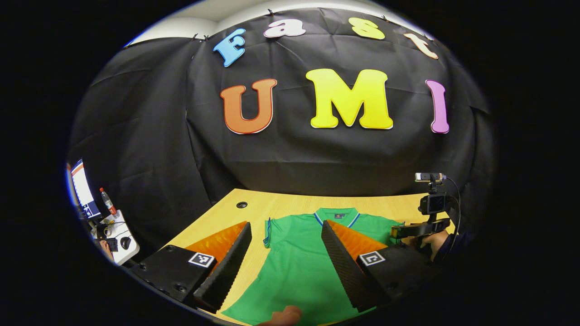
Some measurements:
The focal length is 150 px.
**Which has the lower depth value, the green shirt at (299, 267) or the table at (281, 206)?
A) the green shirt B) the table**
A

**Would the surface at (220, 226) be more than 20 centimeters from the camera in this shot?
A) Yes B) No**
A

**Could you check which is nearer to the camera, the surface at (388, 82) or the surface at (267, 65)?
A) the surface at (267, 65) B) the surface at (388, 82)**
B

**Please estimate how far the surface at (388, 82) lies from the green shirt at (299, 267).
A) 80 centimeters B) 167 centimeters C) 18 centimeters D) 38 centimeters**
A

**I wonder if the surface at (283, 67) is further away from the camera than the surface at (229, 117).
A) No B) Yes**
A

